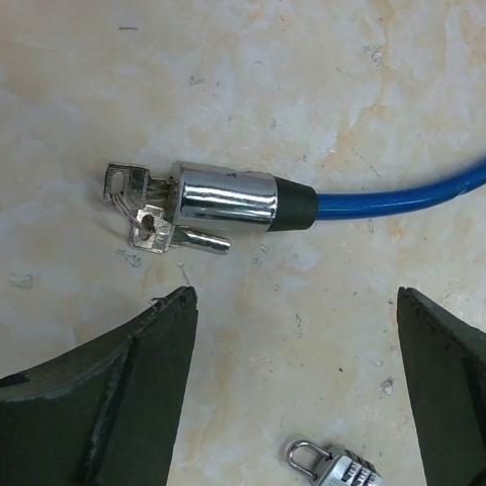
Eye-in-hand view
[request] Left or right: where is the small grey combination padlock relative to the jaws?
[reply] right
